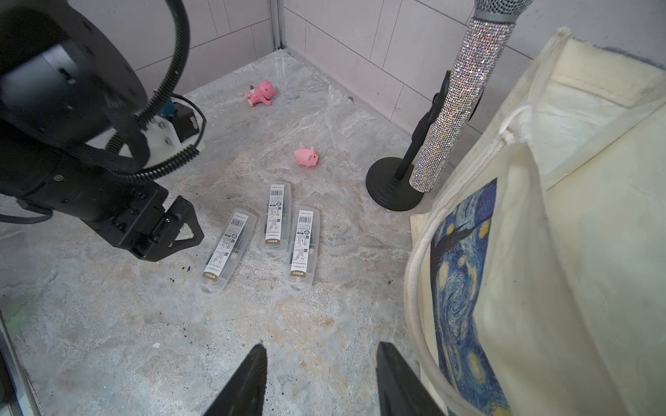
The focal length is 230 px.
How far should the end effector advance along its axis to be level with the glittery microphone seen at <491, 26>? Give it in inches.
8.0 in more.
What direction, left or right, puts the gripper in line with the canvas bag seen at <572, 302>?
That's right.
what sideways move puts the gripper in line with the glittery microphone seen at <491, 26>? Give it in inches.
Around 6.0 in to the right.
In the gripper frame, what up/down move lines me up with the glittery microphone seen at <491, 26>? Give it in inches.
The gripper should go 5.5 in up.
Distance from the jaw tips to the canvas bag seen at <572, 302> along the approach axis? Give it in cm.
1.6 cm forward.
